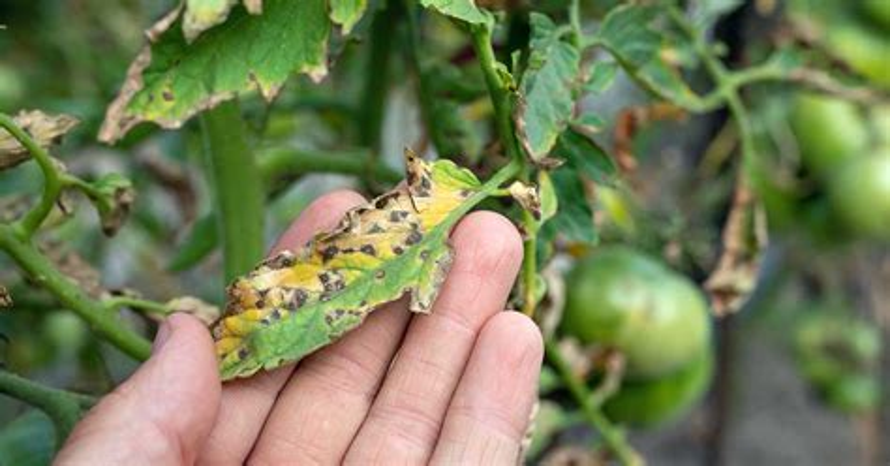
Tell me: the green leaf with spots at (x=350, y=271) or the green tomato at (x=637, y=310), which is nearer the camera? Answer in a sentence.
The green leaf with spots is closest.
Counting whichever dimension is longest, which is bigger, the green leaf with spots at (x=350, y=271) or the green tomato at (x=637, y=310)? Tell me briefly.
The green leaf with spots, at its longest.
